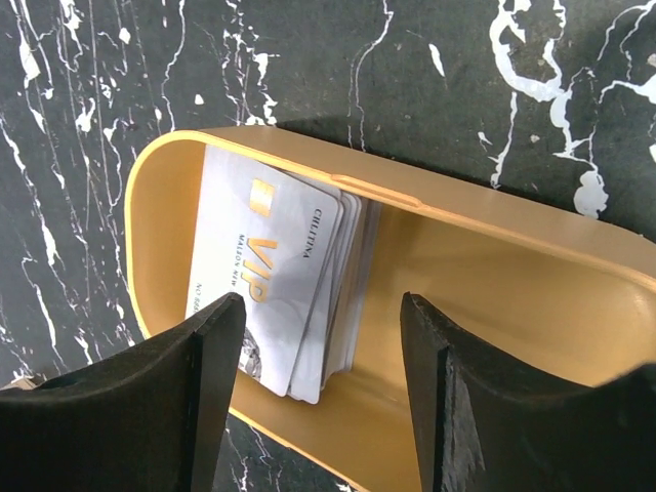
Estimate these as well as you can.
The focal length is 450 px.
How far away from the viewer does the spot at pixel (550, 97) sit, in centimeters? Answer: About 12.3 centimeters from the camera.
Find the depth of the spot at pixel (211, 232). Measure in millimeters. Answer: Depth: 165 millimeters.
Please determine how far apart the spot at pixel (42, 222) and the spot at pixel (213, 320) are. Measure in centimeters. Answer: Just about 22.7 centimeters.
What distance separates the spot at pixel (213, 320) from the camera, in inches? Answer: Maybe 4.6 inches.
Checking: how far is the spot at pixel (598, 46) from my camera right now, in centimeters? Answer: The camera is 11.4 centimeters from the spot at pixel (598, 46).
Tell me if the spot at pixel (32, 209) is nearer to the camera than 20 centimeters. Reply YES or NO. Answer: NO
